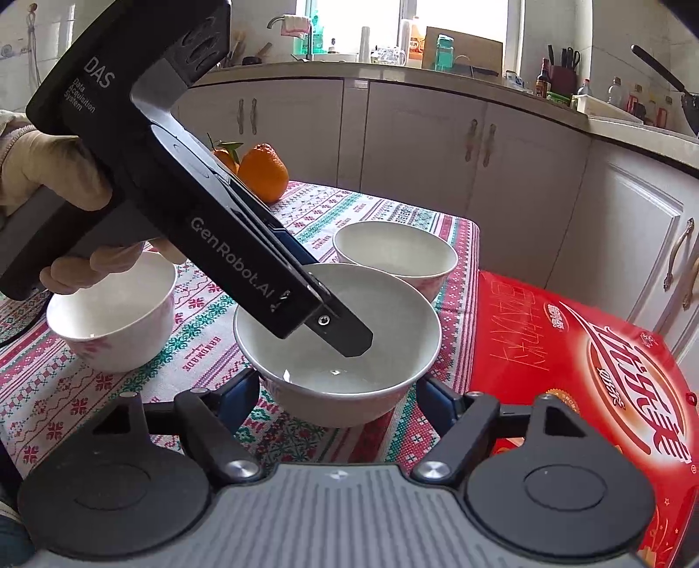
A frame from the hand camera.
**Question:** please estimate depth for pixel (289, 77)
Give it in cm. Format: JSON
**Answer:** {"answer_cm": 92.9}

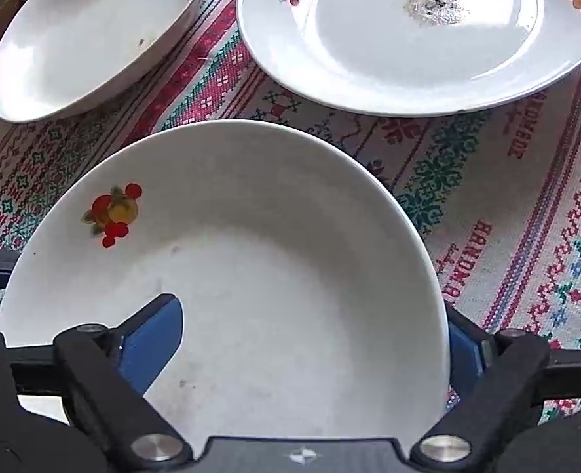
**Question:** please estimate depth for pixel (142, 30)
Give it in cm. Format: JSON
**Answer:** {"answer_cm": 27.7}

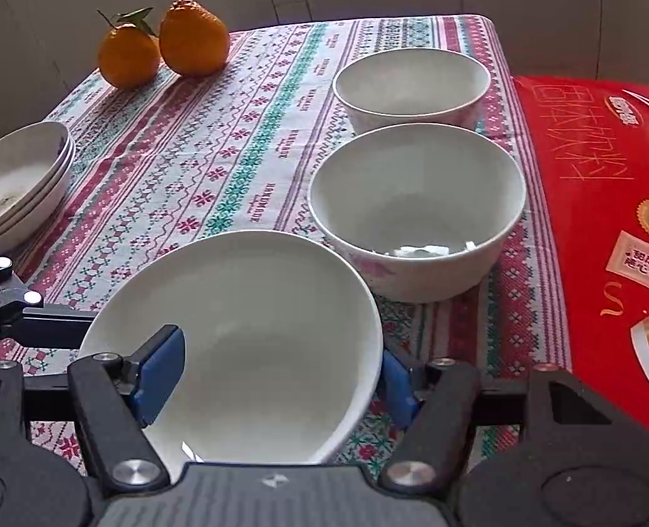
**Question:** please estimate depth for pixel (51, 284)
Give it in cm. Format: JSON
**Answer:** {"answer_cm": 29.8}

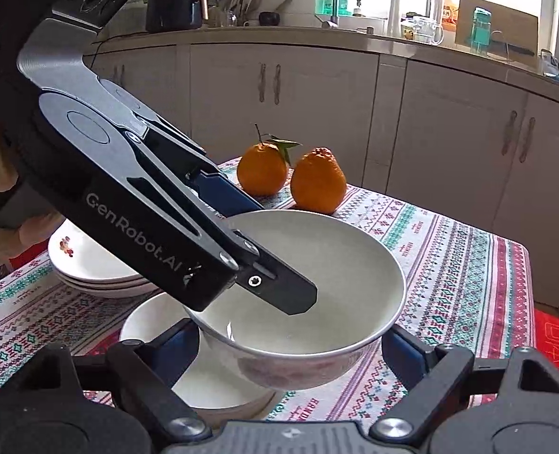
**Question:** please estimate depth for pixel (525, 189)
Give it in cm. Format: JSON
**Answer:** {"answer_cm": 88.8}

